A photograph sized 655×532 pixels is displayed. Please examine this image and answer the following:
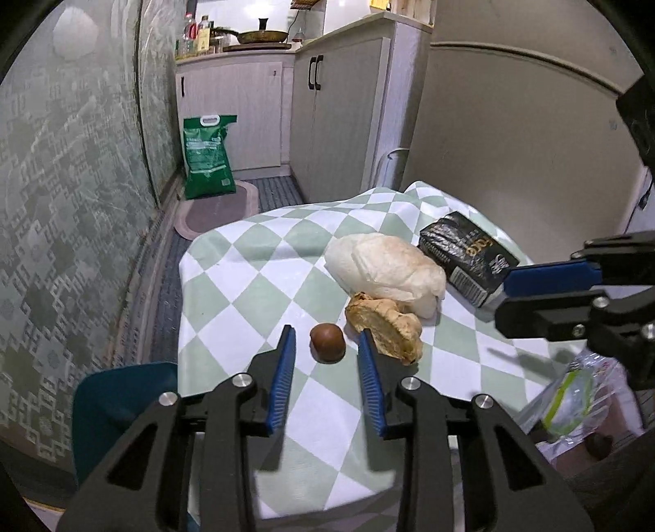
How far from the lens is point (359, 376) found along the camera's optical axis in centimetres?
11.3

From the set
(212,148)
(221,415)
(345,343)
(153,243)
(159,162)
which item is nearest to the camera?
(221,415)

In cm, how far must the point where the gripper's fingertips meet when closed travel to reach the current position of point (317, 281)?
4.0

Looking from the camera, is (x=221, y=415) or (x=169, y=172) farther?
(x=169, y=172)

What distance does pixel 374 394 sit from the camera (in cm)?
7.9

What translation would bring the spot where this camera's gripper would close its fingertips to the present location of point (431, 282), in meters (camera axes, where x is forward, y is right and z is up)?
(0.010, 0.064, 0.028)

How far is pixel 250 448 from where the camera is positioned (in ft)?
0.261

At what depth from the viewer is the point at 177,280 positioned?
0.717 meters

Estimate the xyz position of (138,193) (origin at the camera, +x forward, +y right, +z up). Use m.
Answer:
(0.607, -0.590, 0.245)

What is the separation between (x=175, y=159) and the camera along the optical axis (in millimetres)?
1086

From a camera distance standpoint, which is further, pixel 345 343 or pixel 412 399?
pixel 345 343

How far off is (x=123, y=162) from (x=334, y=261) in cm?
71.5

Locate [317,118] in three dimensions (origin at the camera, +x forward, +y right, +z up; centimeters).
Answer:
(75.6, -2.7, 52.9)

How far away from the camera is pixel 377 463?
0.251 ft

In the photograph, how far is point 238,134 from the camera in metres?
1.100

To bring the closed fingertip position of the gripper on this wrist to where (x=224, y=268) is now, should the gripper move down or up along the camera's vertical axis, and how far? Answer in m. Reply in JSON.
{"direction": "up", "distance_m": 0.037}

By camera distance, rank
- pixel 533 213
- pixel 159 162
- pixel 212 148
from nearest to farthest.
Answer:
1. pixel 533 213
2. pixel 159 162
3. pixel 212 148

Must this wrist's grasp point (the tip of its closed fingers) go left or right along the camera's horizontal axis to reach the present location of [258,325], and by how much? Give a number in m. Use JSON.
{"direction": "left", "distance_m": 0.034}

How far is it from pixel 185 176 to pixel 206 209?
1.065 feet

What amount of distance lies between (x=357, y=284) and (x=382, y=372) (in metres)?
0.069

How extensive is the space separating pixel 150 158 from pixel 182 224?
12.72 inches

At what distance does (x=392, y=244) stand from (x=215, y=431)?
0.475 feet

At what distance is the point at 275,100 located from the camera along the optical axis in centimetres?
103.0

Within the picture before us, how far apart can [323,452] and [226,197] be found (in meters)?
1.223

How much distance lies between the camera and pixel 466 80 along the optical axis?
0.256 m

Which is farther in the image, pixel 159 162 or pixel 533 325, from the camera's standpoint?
pixel 159 162

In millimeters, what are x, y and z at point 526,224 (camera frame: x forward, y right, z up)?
(242, 259, 60)
